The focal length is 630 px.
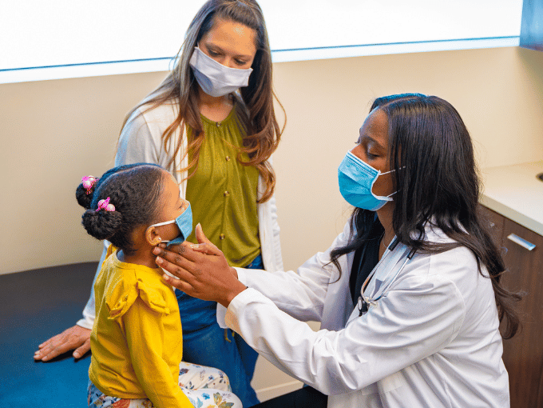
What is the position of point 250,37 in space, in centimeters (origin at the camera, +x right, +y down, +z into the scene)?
(-6, -46, 176)

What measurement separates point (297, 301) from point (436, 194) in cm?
51

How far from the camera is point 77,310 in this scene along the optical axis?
6.79ft

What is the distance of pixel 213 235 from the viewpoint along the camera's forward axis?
183cm

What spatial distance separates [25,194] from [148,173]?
1.05m

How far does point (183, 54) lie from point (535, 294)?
1.54 m

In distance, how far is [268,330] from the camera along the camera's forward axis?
1.36 metres

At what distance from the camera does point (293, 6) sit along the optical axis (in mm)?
2512

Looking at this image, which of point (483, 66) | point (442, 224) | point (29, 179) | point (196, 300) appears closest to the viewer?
point (442, 224)

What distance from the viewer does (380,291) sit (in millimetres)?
1390

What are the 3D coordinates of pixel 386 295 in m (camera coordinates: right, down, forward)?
(0.24, 0.19, 1.34)

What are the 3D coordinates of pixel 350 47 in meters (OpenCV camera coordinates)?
(0.33, -0.65, 2.63)

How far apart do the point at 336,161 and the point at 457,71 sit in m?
0.64

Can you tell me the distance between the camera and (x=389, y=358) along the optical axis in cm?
131

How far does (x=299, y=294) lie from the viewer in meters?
1.68

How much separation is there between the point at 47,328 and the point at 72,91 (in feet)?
2.62

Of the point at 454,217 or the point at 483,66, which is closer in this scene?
the point at 454,217

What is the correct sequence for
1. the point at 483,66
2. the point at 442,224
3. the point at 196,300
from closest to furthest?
the point at 442,224 < the point at 196,300 < the point at 483,66

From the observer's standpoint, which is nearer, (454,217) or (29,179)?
(454,217)

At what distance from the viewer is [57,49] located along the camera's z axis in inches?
89.8

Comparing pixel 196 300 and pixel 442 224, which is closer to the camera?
pixel 442 224

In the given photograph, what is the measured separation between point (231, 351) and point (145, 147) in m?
0.62

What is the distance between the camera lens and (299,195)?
8.62ft
